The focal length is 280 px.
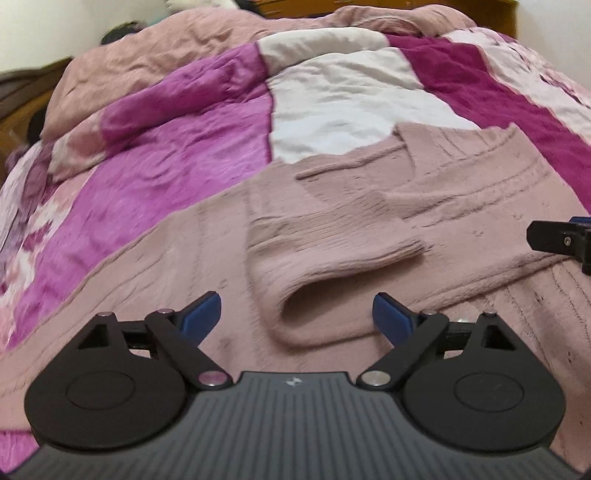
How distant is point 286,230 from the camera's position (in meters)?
0.21

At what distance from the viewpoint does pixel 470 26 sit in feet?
2.20

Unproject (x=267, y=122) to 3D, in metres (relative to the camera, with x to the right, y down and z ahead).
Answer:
(-0.044, -0.168, 0.401)

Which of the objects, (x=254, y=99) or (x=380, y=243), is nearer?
(x=380, y=243)

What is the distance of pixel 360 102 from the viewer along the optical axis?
0.38 m

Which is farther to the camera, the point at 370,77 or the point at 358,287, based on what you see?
the point at 370,77

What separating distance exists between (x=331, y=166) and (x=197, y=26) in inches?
32.18

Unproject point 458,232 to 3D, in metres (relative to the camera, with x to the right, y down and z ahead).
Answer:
(0.126, 0.001, 0.188)

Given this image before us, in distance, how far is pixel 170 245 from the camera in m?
0.24

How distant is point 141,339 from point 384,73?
0.52m

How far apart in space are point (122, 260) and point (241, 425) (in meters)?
0.26

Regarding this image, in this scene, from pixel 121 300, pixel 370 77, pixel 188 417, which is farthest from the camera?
pixel 370 77

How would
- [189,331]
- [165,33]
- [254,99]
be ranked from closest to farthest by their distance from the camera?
1. [189,331]
2. [254,99]
3. [165,33]

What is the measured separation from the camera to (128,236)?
0.920 feet

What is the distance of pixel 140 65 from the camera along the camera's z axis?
0.60 meters

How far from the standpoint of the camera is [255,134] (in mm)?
387

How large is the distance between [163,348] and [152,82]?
73.3 cm

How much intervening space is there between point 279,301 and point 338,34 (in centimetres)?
58.3

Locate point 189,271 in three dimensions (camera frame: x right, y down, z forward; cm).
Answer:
(-8.9, 3.3, 21.8)

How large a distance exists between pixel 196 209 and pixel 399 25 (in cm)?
65.8

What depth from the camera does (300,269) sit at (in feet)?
0.52

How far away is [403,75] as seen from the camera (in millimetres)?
427

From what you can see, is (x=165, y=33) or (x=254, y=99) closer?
(x=254, y=99)
